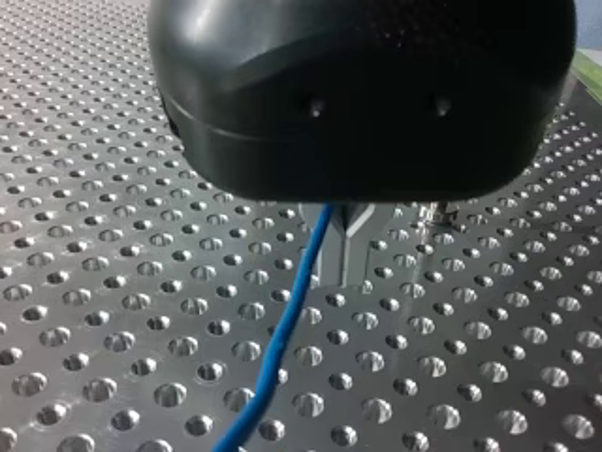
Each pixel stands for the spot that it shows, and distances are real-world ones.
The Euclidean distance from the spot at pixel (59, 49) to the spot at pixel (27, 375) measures 34.4 cm.
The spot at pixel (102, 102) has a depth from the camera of 35.5 cm.
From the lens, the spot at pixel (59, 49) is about 44.1 cm away.
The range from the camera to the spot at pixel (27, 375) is 16.6 cm.
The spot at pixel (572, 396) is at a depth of 17.8 cm.
